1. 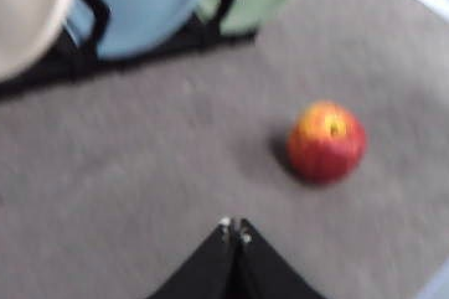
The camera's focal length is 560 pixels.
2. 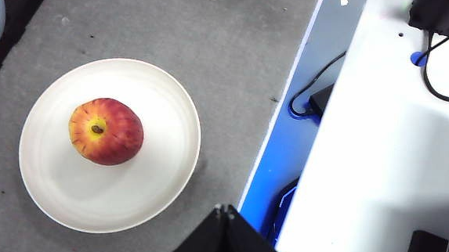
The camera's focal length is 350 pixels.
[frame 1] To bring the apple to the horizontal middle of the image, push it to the left.
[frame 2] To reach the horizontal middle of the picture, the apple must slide right.
